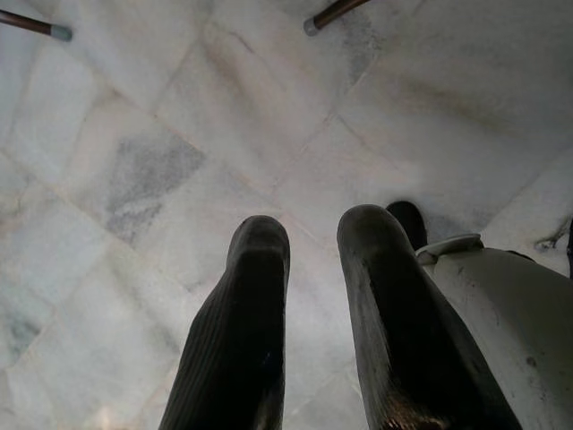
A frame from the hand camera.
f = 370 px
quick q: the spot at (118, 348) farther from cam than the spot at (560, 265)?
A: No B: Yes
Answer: B: Yes
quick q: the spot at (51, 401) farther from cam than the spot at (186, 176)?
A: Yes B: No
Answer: A: Yes
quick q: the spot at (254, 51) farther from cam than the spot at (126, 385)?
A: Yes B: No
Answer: B: No
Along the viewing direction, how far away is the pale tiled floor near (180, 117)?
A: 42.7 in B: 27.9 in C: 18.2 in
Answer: B: 27.9 in
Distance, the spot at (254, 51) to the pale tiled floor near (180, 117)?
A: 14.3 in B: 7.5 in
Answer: B: 7.5 in
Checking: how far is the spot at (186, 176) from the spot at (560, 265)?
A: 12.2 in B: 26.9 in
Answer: B: 26.9 in
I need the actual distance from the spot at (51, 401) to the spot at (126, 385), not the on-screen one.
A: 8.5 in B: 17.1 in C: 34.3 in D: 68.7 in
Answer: A: 8.5 in
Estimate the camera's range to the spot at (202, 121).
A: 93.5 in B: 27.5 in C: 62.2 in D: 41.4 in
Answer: B: 27.5 in
